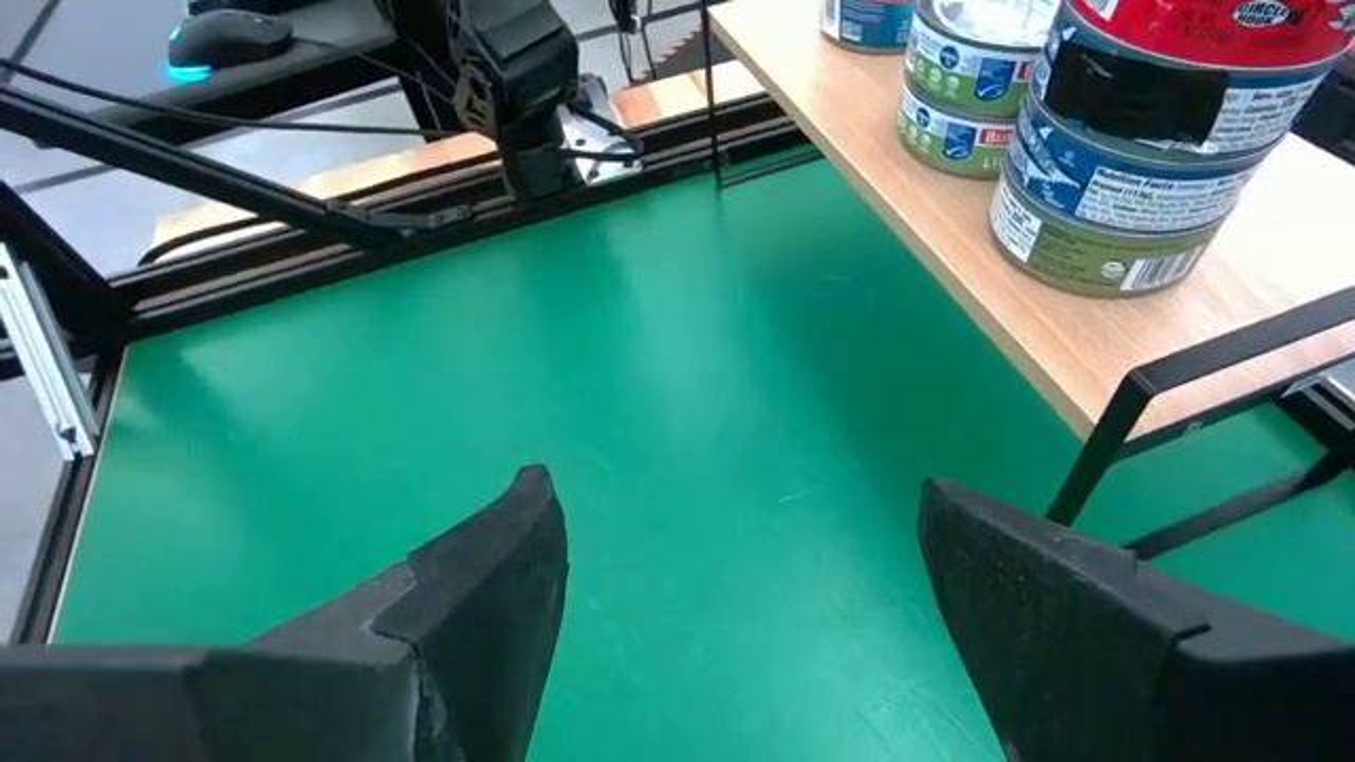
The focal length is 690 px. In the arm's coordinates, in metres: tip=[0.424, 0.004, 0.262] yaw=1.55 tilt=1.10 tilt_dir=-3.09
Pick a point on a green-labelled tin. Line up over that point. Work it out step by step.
Green-labelled tin: at (1093, 261)
Spot straight below the gripper: below the picture
Gap right in the picture: about 0.136 m
Gap up in the picture: about 0.154 m
Picture right, in the arm's axes = (cos(yaw), sin(yaw)) = (cos(1.55), sin(1.55)) = (0.021, 1.000)
Picture up, in the arm's axes = (-sin(yaw), cos(yaw)) = (-1.000, 0.021)
Move = gap right * picture right + gap up * picture up = 0.136 * (0.021, 1.000) + 0.154 * (-1.000, 0.021) = (-0.151, 0.139) m
Goal = tip + move = (0.424, 0.004) + (-0.151, 0.139) = (0.273, 0.143) m
Distance to move = sqrt((-0.151)^2 + 0.139^2) = 0.205 m
Already lined up (within 0.02 m)? 0.205 >= 0.02, so no
